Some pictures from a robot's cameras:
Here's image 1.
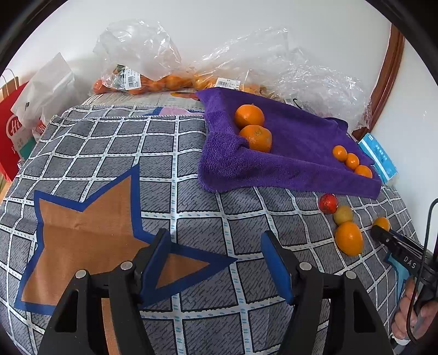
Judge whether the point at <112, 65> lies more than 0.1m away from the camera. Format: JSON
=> {"result": true}
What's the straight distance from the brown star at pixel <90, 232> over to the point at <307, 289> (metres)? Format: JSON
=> {"result_m": 0.143}
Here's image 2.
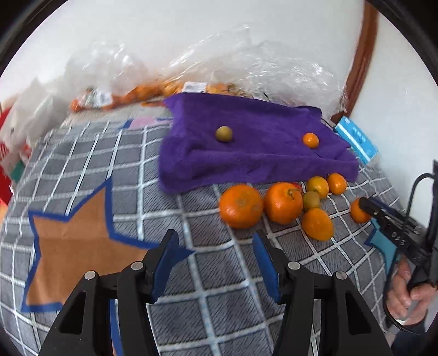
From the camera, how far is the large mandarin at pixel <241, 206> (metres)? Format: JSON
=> {"result_m": 0.142}
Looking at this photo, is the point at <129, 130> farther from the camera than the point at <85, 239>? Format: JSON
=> {"result": true}
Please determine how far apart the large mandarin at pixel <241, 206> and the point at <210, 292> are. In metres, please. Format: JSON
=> {"result_m": 0.075}
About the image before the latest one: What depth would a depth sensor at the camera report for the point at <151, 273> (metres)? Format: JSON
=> {"result_m": 0.072}
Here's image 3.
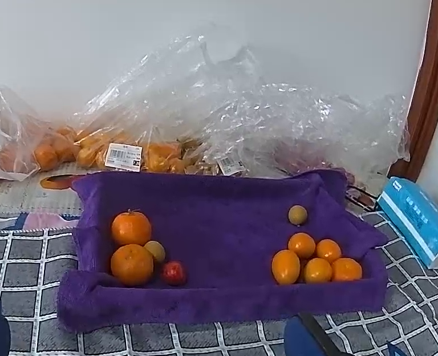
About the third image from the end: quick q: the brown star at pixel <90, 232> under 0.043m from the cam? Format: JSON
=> {"result": false}
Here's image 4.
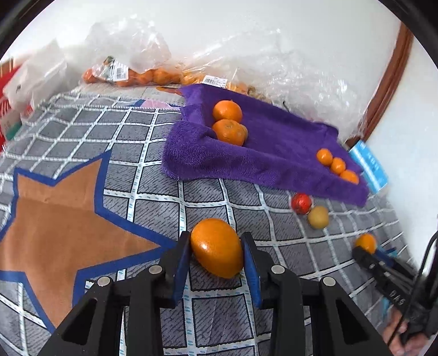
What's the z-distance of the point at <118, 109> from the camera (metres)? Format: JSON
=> {"result_m": 0.219}
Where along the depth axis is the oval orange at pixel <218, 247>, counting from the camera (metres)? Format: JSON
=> {"result_m": 0.096}
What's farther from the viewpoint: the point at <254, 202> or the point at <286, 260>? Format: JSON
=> {"result": "point at <254, 202>"}
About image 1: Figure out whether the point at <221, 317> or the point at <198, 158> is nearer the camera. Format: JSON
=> {"result": "point at <221, 317>"}
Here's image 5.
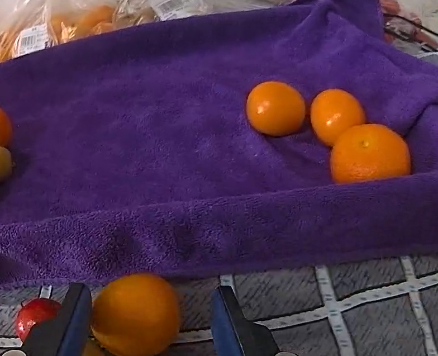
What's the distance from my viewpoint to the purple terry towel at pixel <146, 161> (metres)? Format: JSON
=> {"result_m": 0.193}
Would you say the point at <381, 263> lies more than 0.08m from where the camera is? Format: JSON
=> {"result": true}
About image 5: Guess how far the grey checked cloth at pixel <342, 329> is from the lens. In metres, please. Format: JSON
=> {"result_m": 0.123}
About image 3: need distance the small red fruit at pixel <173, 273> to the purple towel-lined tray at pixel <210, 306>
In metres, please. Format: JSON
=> {"result_m": 0.055}
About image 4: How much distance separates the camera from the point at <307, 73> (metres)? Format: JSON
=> {"result_m": 0.330}
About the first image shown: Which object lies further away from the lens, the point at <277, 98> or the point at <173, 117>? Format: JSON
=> {"result": "point at <277, 98>"}
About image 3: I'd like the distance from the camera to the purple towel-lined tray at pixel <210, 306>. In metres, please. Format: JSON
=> {"result_m": 0.297}
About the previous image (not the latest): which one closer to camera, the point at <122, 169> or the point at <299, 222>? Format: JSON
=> {"result": "point at <122, 169>"}
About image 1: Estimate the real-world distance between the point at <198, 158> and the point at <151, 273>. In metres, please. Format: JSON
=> {"result_m": 0.124}
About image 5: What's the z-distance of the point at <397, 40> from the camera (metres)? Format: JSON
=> {"result_m": 0.282}
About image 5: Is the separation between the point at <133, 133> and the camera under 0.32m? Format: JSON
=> {"result": true}
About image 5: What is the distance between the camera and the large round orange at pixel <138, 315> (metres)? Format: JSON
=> {"result_m": 0.104}
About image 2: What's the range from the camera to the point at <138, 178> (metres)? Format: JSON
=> {"result_m": 0.173}
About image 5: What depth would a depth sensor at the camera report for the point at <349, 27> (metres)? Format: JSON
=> {"result_m": 0.234}
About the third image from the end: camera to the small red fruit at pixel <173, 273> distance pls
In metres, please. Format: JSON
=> {"result_m": 0.330}
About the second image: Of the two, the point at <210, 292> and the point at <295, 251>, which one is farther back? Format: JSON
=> {"result": "point at <295, 251>"}
